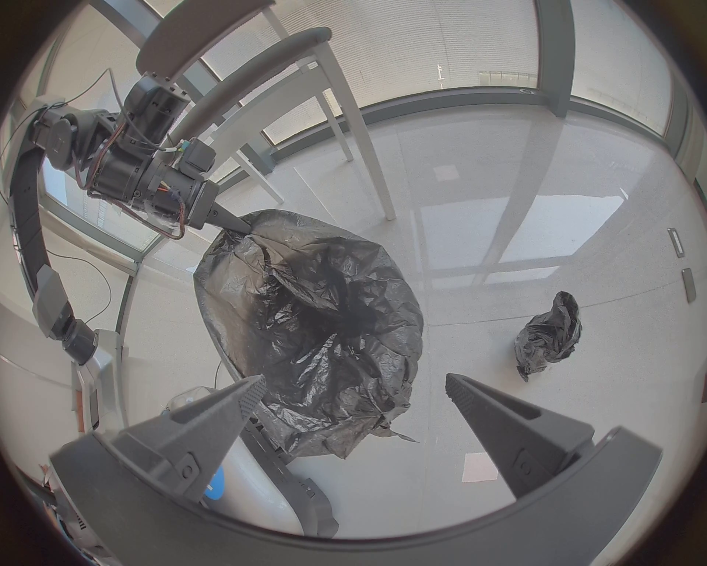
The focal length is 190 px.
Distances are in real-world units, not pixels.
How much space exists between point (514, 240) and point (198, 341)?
3.755ft

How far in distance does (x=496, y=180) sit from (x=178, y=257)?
1.80 m

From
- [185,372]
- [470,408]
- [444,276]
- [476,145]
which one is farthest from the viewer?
[185,372]

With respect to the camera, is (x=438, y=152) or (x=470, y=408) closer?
(x=470, y=408)

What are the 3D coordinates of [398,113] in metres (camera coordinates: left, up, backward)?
(-0.205, 0.755, -0.665)

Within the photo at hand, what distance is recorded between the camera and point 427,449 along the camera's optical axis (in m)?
0.29

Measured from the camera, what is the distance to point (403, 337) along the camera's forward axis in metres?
0.17

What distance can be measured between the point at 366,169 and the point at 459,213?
0.37 m

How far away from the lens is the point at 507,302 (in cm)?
32.9

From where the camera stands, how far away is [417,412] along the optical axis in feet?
1.07

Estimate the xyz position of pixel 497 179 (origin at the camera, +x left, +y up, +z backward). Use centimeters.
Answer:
(-41.3, 29.5, -42.2)

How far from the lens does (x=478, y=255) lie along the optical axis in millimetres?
385

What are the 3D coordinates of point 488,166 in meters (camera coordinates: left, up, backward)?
(-0.409, 0.352, -0.446)

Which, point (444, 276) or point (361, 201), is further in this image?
point (361, 201)

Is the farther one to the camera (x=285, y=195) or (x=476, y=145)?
(x=285, y=195)

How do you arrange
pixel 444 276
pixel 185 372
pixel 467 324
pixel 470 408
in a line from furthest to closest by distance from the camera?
pixel 185 372 → pixel 444 276 → pixel 467 324 → pixel 470 408

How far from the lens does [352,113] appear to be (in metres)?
0.25

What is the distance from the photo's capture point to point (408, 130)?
0.62 m

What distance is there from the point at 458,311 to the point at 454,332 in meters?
0.04

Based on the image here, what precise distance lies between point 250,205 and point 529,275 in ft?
3.60

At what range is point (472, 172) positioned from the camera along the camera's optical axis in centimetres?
45.9

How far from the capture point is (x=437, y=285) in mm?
402

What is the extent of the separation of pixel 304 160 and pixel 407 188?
0.57 meters
